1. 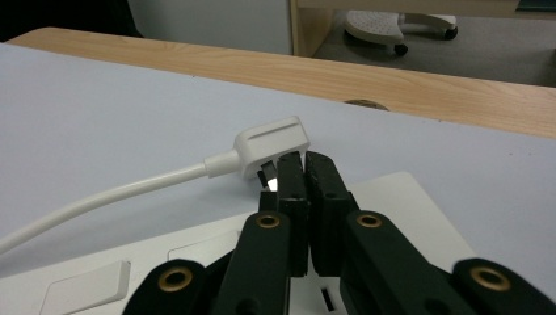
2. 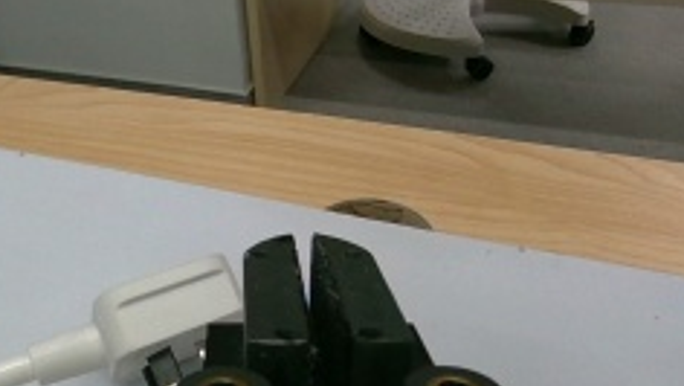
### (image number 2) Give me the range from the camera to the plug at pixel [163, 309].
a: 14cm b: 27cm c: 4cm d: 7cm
a

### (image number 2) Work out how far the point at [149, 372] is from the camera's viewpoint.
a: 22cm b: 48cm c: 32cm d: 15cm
d

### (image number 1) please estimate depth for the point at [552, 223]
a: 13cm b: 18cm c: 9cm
a

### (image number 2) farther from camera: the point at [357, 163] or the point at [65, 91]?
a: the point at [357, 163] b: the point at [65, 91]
b

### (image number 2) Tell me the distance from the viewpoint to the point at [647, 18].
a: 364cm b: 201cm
b

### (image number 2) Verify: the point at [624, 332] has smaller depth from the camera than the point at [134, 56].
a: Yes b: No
a

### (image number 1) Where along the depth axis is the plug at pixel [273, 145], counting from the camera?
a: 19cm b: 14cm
b

